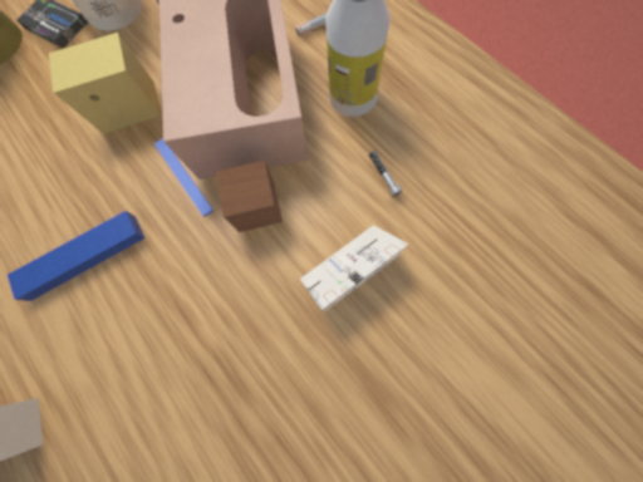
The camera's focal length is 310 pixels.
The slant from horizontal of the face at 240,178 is 0 deg.
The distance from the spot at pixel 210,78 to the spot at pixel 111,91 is 0.10 metres.
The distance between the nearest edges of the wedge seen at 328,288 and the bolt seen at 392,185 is 0.03 metres.
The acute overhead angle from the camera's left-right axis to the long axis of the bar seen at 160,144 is 53 deg.
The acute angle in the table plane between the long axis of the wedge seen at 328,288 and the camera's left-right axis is 36 deg.
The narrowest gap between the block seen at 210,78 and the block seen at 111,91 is 0.03 metres.
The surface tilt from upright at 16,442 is 0 deg.
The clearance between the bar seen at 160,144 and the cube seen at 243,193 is 0.02 metres.
